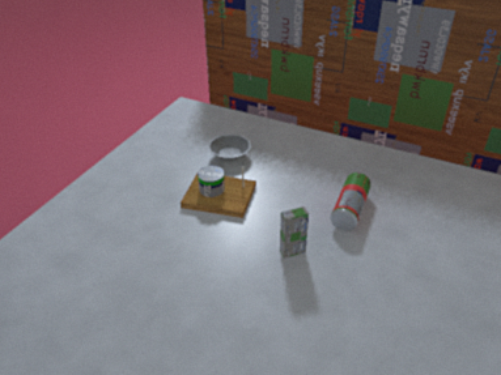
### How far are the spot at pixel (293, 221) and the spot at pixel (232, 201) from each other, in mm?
194 mm.

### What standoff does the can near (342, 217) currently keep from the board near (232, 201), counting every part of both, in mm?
172 mm.

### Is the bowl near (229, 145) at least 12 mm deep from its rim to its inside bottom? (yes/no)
Yes.

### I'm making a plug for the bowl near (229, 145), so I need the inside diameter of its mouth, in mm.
91 mm.

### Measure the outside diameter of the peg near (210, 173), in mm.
54 mm.

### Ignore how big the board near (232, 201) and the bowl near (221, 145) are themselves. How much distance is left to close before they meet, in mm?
50 mm.

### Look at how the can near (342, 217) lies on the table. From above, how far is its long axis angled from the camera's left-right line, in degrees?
68°.

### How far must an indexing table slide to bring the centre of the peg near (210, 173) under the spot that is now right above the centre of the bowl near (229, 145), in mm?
147 mm.

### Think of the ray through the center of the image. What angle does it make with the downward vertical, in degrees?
52°.

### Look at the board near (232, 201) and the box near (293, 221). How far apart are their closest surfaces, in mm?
115 mm.

